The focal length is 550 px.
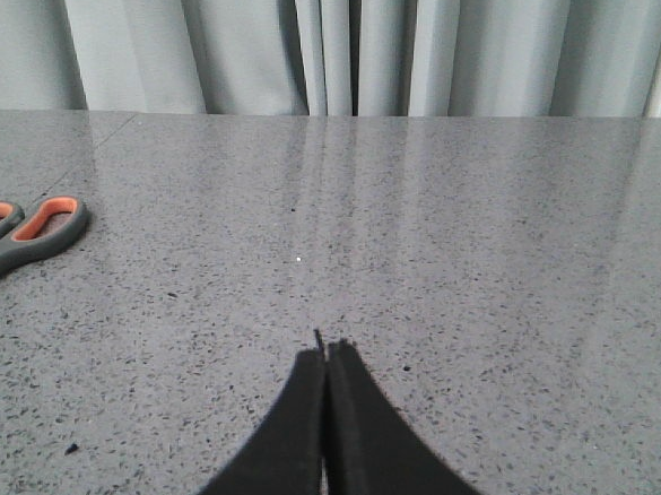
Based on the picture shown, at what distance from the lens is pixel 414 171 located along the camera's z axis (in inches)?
18.04

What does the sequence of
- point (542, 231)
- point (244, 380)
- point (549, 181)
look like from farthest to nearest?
1. point (549, 181)
2. point (542, 231)
3. point (244, 380)

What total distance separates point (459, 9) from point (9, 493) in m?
0.59

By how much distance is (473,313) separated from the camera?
0.28 meters

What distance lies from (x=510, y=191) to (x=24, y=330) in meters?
0.33

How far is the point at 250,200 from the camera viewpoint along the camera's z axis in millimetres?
400

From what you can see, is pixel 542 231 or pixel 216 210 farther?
pixel 216 210

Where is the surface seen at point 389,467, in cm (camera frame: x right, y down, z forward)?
(0.8, 2.8, 7.2)

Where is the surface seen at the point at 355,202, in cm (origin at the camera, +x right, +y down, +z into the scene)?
(1.8, -3.2, 39.8)

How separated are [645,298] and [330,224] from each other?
18.5cm

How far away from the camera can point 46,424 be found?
21.0cm

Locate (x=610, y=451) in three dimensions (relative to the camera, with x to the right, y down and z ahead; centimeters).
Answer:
(10.0, 7.3, 20.2)

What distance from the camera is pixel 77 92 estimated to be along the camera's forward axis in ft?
2.08

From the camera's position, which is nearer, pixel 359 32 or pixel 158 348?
pixel 158 348

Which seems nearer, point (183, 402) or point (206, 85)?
point (183, 402)

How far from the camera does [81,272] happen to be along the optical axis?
12.07 inches

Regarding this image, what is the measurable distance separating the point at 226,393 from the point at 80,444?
0.05m

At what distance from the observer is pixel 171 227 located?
0.36 metres

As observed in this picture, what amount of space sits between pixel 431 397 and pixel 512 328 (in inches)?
2.58

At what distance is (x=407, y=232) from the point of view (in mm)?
356

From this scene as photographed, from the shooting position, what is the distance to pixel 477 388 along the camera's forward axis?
22.9 cm

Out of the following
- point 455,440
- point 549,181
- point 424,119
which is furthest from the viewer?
point 424,119

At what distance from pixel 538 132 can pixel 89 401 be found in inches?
19.22
